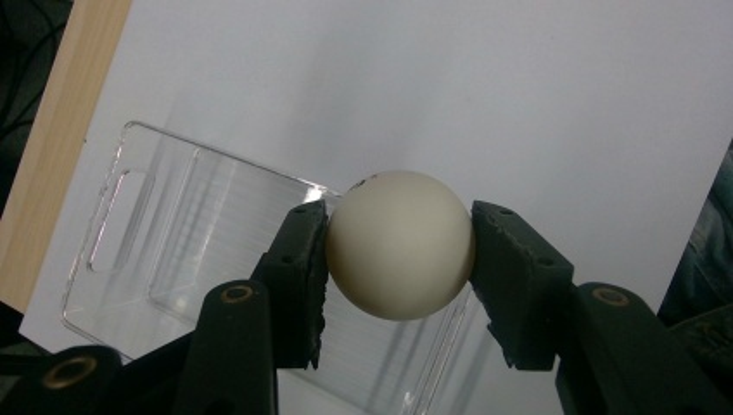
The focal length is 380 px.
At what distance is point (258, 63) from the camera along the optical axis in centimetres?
33.0

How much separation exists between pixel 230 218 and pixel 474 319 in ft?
0.716

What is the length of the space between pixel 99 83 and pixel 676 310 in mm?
604

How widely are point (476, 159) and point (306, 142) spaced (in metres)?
0.139

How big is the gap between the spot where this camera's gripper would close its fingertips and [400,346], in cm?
20.7

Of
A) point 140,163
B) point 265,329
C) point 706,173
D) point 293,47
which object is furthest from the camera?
point 140,163

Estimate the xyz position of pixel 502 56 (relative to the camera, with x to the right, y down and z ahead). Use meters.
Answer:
(0.103, -0.115, 0.284)

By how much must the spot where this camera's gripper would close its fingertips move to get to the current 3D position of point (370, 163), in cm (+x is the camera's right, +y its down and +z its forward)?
(-0.6, -4.3, 19.1)

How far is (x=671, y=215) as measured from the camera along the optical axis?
258mm

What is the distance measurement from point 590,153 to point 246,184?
0.272 metres

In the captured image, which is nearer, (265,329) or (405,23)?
(265,329)

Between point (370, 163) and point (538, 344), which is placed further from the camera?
point (370, 163)

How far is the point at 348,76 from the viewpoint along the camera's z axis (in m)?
0.311

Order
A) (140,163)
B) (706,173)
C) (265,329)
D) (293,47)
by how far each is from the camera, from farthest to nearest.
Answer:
1. (140,163)
2. (293,47)
3. (706,173)
4. (265,329)

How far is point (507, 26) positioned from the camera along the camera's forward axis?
0.932ft

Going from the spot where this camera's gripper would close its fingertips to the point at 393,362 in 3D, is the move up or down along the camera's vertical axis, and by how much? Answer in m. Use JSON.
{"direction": "down", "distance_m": 0.114}

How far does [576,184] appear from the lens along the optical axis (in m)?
0.271

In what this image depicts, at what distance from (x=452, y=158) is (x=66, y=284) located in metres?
0.391

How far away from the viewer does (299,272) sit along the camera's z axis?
7.4cm

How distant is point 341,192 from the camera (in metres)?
0.309

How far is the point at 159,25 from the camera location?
13.93 inches

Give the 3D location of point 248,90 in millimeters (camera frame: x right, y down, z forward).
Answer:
(-105, -104, 331)

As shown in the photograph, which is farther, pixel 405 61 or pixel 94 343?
pixel 94 343

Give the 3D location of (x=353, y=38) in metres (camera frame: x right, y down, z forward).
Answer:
(-0.011, -0.140, 0.311)

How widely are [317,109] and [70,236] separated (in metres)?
0.283

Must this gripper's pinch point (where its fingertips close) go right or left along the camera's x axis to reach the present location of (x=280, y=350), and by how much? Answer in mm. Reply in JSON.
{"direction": "left", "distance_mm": 27}

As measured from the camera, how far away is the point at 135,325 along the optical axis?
34.8 centimetres
